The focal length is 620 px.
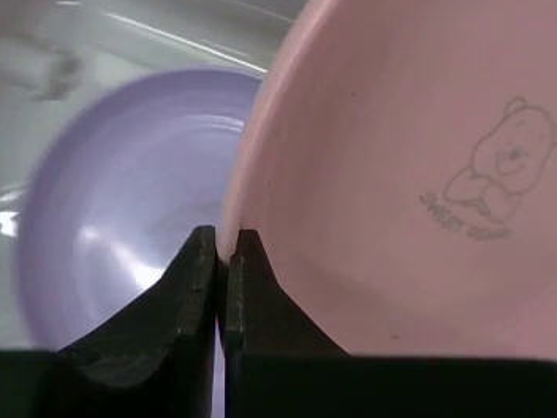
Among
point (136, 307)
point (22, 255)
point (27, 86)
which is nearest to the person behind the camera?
point (136, 307)

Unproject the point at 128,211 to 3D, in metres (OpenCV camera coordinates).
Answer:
(-0.089, 0.001, 0.365)

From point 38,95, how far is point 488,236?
0.981 ft

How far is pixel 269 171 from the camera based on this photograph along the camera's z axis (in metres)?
0.137

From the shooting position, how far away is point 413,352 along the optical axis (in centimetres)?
19.5

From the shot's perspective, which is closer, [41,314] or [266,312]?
[266,312]

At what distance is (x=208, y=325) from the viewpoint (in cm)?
8.8

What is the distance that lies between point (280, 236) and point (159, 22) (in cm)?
27.3

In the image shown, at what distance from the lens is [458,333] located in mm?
203

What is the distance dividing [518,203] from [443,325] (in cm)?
4.4

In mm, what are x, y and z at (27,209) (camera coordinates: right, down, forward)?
(-136, 0, 332)

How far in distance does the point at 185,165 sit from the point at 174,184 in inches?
0.51

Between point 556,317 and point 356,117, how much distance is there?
0.119 meters

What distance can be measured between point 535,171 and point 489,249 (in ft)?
0.088

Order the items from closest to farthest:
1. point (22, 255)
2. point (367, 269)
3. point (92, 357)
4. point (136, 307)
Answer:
point (92, 357)
point (136, 307)
point (367, 269)
point (22, 255)

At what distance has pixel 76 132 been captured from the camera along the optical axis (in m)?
0.340

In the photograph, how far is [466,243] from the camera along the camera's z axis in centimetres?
18.7

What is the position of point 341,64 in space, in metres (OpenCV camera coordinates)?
(0.014, -0.032, 0.137)

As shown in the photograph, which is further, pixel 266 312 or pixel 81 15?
pixel 81 15

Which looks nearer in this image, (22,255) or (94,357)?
(94,357)

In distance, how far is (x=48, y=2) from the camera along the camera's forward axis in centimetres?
38.4

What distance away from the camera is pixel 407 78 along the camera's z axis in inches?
5.90

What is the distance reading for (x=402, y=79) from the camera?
14.9 cm
